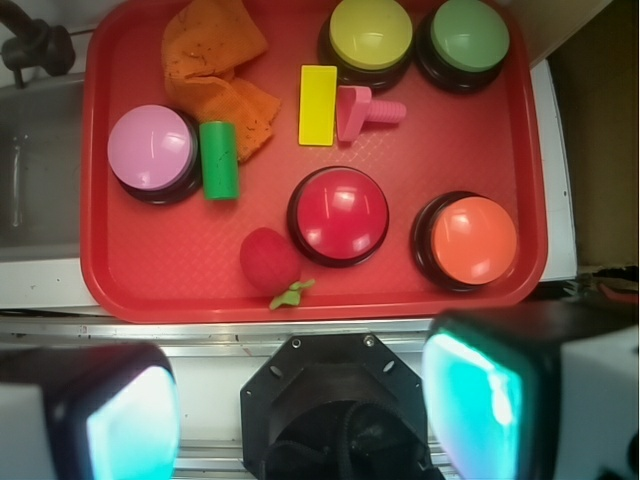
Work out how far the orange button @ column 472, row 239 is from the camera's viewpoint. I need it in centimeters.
Approximately 26.2cm.

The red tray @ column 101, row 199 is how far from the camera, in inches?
Looks like 11.1in.

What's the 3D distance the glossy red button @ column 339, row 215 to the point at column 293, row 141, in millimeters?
Approximately 85mm.

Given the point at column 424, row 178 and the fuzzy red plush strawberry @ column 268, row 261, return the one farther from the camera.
the point at column 424, row 178

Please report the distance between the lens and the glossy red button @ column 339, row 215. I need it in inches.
It's about 10.2in away.

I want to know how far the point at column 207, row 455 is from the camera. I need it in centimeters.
I'd say 27.3cm.

